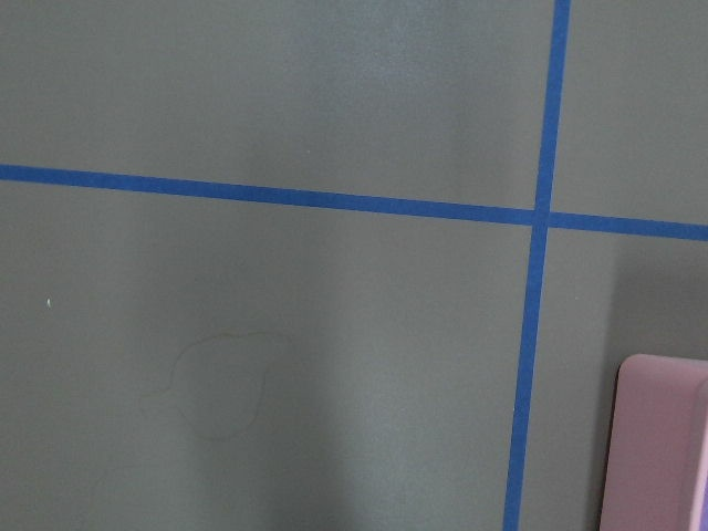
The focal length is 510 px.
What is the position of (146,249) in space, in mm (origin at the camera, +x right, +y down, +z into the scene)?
(-135, -9, 332)

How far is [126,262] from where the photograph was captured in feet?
1.091

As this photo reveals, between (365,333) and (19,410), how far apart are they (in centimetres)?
23.5

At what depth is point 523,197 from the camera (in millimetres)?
326

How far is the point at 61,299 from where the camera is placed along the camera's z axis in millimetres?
334

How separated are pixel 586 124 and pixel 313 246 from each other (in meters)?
0.190

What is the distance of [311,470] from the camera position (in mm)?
334

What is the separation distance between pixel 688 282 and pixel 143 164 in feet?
1.174

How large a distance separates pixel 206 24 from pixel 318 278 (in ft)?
0.581

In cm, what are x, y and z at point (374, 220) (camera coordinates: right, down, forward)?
(1.2, -2.8, 32.8)

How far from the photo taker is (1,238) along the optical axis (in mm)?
334

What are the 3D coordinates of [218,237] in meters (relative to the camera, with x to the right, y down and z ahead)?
(-0.088, -0.017, 0.331)

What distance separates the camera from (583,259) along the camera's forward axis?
0.326 meters

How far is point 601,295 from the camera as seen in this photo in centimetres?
32.7

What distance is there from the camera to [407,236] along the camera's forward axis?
32.8cm

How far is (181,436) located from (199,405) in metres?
0.024

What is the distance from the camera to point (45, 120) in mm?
331

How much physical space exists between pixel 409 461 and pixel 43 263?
0.271m
